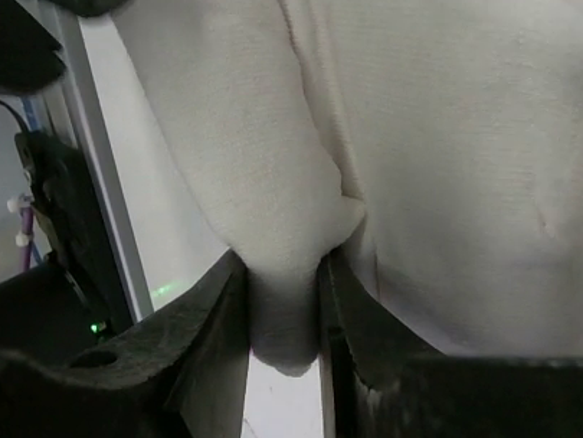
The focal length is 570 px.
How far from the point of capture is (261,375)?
0.773ft

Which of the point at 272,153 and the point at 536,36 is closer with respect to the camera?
the point at 536,36

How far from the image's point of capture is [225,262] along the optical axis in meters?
0.127

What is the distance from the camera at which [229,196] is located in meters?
0.129

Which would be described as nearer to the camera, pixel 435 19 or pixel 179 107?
pixel 435 19

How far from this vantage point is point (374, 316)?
9.5 cm

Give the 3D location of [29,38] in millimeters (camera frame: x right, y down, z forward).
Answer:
(-55, -38, 118)

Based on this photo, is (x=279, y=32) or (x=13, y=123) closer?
(x=279, y=32)

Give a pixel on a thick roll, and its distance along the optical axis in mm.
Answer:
(245,144), 125 mm

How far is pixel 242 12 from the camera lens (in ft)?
0.404

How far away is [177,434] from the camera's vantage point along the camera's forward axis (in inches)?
2.85

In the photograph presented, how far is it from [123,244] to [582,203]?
0.235 meters

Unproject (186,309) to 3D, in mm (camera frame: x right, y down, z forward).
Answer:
(-18, 15, 98)

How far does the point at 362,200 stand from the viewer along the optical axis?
0.455ft

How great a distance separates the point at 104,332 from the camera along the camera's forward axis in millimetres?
321

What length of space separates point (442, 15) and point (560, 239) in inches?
1.85

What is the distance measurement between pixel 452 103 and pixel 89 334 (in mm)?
264

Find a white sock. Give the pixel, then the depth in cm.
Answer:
[482, 130], 10.6 cm
